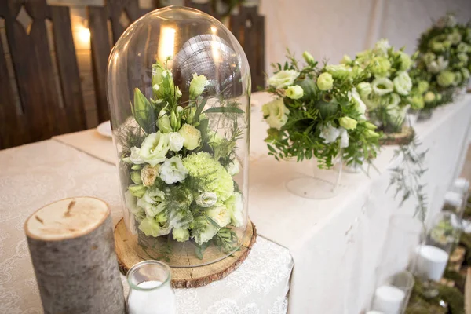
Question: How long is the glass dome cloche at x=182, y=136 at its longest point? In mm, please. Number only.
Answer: 398

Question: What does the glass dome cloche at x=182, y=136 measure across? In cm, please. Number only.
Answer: 20.7

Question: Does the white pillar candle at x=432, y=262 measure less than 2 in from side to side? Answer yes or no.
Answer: no

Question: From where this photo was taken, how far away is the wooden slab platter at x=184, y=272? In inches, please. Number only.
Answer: 25.8

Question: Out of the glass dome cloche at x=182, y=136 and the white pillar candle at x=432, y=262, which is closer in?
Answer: glass dome cloche

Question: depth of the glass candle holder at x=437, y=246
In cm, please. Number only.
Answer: 135.6

